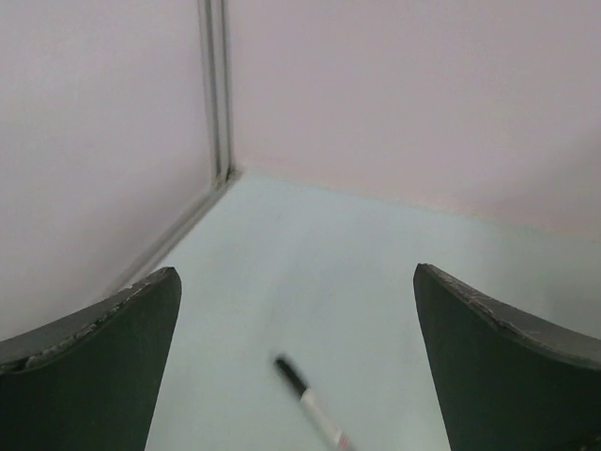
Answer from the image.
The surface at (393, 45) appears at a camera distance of 51.6 centimetres.
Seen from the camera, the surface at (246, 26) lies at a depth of 56.6 centimetres.
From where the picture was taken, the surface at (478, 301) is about 10.5 centimetres away.
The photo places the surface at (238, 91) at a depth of 62.4 centimetres.
